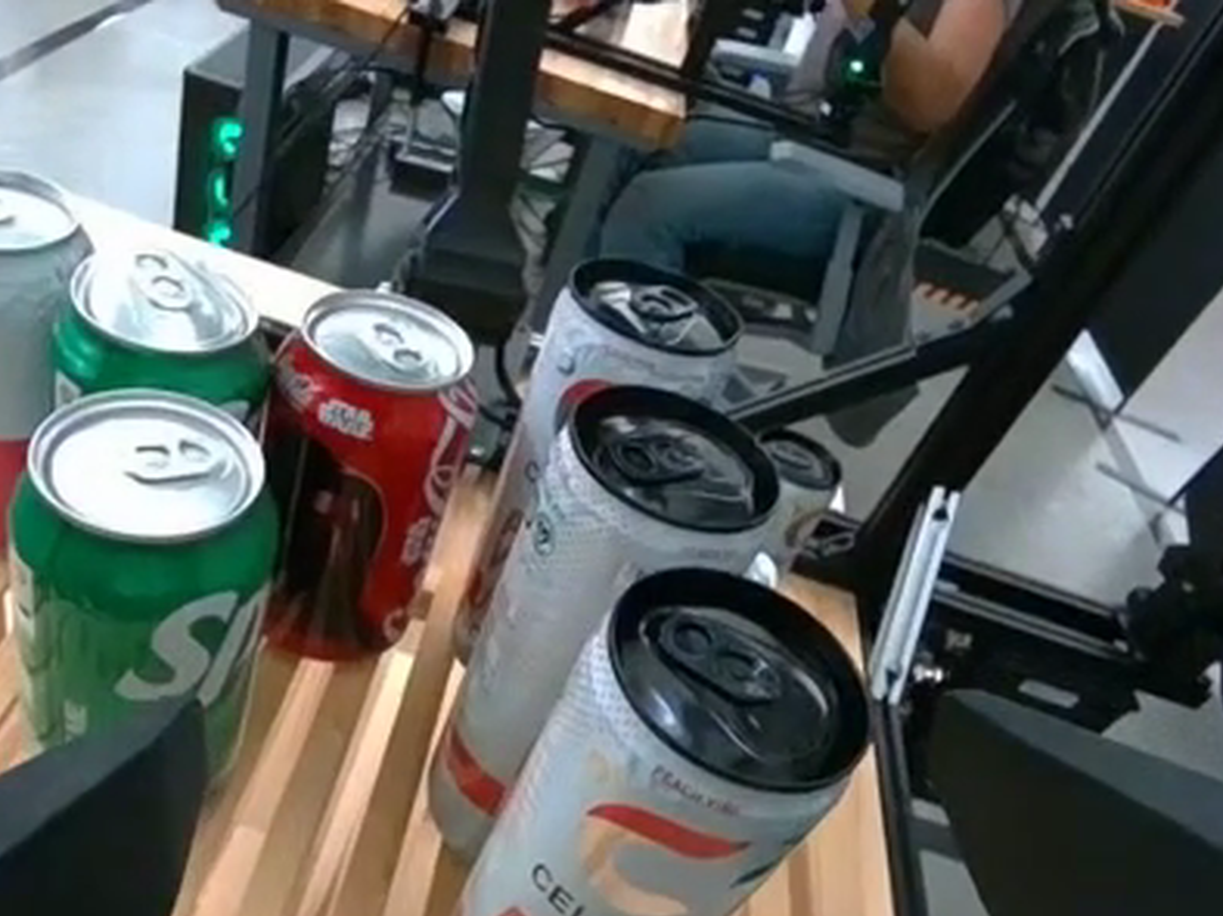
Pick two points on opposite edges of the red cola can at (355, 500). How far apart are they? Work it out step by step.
Physical span ≈ 12.9 cm
Edge pixels: (329, 660), (390, 295)
Span in pixels = √((390 - 329)² + (660 - 295)²) = 370 px
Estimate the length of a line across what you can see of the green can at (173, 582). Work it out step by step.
Physical span ≈ 5.9 cm
Edge pixels: (9, 551), (262, 600)
Span in pixels = √((262 - 9)² + (600 - 551)²) = 258 px
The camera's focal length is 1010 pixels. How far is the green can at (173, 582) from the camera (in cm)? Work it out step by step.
Depth = focal length · physical span / span in pixels = 1010 · 5.9 / 258 = 23.1 cm
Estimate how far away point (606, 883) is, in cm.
20.2
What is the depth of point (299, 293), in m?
0.869
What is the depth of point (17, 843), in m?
0.072
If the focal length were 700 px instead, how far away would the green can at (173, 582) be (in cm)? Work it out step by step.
Depth = focal length · physical span / span in pixels = 700 · 5.9 / 258 = 16.0 cm
